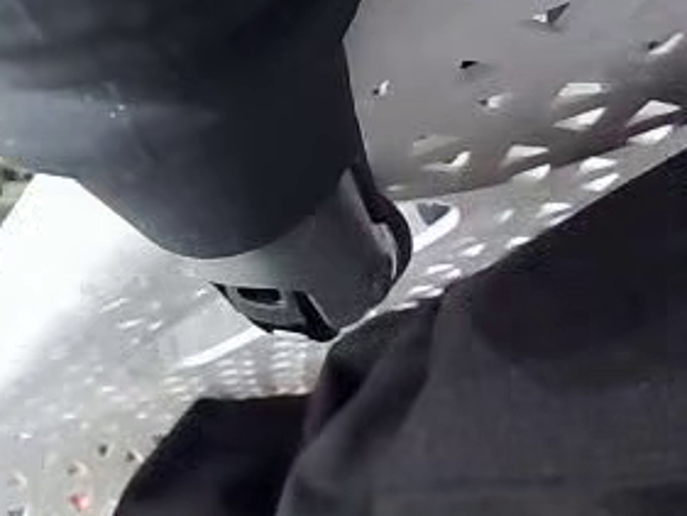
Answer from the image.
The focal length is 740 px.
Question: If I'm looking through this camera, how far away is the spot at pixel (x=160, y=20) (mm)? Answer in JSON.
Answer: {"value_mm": 57}

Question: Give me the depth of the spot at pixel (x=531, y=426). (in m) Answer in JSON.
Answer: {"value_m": 0.115}

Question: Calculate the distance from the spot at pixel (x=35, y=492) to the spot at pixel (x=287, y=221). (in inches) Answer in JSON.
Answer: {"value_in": 6.4}

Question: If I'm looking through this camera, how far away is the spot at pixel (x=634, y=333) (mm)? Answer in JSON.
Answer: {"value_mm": 109}

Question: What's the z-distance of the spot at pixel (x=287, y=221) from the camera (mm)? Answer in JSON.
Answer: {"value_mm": 83}

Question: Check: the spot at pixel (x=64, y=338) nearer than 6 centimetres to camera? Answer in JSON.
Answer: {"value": false}

